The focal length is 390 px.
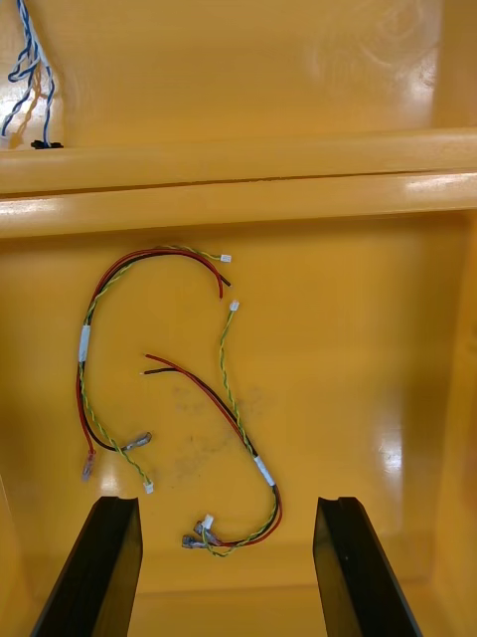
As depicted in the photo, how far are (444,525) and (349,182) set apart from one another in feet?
0.839

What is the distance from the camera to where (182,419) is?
25.1 cm

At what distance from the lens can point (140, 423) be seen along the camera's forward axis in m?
0.251

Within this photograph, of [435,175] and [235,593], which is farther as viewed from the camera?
[235,593]

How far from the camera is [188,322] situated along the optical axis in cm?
23.4

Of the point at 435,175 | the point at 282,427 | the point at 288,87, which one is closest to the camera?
the point at 435,175

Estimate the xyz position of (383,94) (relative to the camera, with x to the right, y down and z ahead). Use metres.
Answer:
(0.080, -0.117, 0.202)

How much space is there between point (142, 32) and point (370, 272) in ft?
0.568

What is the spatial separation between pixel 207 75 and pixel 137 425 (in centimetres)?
20.5

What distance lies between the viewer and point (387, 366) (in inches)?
9.63

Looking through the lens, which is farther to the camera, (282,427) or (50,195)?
(282,427)

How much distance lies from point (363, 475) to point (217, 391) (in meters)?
0.118

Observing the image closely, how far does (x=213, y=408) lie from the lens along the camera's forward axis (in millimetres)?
250

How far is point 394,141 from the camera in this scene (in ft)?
0.491

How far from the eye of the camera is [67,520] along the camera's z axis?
10.68 inches

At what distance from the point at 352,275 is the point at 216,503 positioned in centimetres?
17.7

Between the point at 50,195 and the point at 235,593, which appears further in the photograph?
the point at 235,593

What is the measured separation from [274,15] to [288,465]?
258 mm

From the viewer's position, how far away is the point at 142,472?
0.260 m

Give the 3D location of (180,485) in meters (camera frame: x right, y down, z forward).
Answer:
(-0.033, 0.113, 0.264)

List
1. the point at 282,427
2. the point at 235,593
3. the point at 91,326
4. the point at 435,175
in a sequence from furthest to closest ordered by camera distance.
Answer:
the point at 235,593 → the point at 282,427 → the point at 91,326 → the point at 435,175

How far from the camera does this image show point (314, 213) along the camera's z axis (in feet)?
0.513

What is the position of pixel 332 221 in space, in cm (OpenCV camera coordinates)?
(5.7, -5.4, 21.9)
